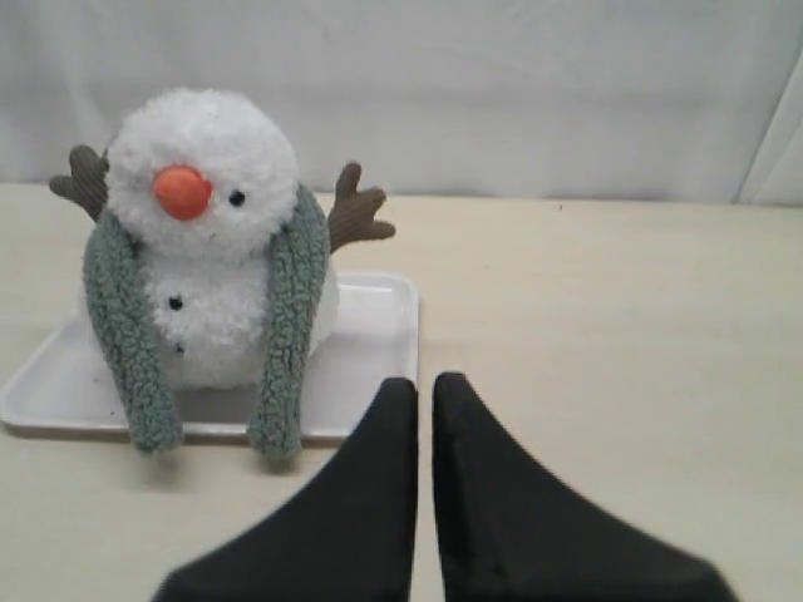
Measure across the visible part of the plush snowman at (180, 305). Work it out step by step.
Actual span ≈ 18.8 cm
Endpoints: (128, 425), (264, 112)
Span in pixels = sqrt((264 - 128)^2 + (425 - 112)^2) = 341 px
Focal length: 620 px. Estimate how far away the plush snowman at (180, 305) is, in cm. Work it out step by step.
Distance from the camera = focal length * actual span / span in pixels = 620 * 18.8 / 341 = 34.2 cm
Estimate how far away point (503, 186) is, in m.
0.711
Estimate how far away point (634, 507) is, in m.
0.344
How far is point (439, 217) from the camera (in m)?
0.664
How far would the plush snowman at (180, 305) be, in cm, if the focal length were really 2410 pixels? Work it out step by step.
Distance from the camera = focal length * actual span / span in pixels = 2410 * 18.8 / 341 = 132.9 cm
